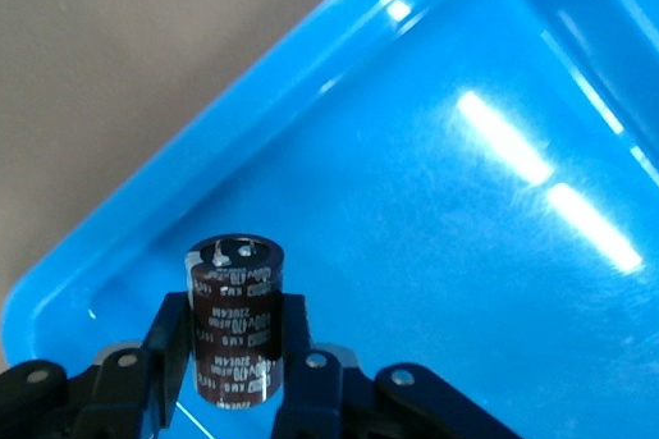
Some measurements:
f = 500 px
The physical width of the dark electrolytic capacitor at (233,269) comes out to 25 millimeters.
